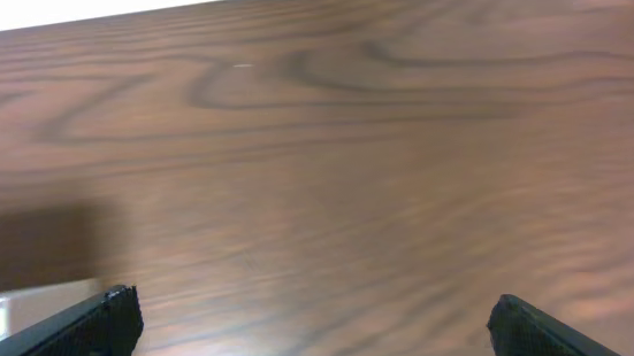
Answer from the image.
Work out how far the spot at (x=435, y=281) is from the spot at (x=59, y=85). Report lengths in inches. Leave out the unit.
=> 15
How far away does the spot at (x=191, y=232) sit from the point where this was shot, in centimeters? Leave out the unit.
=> 32
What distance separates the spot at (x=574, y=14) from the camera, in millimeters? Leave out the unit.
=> 378
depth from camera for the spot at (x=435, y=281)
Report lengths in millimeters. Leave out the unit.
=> 327
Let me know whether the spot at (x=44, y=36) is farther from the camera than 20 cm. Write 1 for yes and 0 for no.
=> 1
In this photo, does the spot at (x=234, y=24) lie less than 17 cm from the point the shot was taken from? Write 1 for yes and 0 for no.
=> 0
